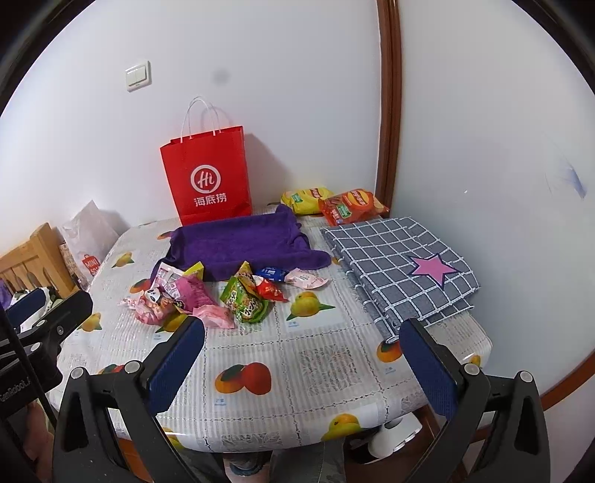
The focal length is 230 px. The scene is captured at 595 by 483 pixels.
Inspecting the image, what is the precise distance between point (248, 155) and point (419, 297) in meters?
0.622

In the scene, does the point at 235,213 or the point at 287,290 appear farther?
the point at 235,213

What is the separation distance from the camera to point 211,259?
1.692ft

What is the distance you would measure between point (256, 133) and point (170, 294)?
0.530 metres

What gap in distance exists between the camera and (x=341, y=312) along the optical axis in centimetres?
38.3

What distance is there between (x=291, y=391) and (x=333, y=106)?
75.4 centimetres

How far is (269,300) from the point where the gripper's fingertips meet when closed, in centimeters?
28.2

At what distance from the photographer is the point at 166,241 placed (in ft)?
1.960

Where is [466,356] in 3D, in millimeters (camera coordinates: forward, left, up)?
(276, -272, -171)

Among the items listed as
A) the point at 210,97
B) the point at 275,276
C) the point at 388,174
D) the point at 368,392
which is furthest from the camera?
the point at 388,174

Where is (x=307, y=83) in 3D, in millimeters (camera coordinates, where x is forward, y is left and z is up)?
(560, -19, 519)

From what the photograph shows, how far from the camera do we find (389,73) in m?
0.534

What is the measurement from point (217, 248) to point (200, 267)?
130mm

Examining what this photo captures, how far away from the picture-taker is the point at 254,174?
71.1cm

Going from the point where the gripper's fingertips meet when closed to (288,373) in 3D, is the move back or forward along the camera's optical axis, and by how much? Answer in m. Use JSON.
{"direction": "forward", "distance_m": 0.164}

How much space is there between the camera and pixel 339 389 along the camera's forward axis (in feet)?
0.883

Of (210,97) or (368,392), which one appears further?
(210,97)

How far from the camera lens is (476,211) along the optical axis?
1.354ft

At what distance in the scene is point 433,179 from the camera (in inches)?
21.88

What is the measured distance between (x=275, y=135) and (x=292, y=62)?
25.0 centimetres

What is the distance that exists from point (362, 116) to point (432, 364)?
0.787 metres

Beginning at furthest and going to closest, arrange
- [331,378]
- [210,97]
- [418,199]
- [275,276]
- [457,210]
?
[418,199] → [210,97] → [457,210] → [275,276] → [331,378]

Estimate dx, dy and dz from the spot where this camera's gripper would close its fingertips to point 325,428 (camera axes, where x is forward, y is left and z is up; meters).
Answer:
(0.097, -0.029, -0.186)

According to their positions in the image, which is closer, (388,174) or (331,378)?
(331,378)

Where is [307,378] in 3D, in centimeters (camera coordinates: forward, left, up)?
(28.6, -0.8, -17.7)

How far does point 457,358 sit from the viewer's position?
0.276 meters

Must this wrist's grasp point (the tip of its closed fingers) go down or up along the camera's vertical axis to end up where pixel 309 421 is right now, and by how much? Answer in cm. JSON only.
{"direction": "down", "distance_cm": 17.8}
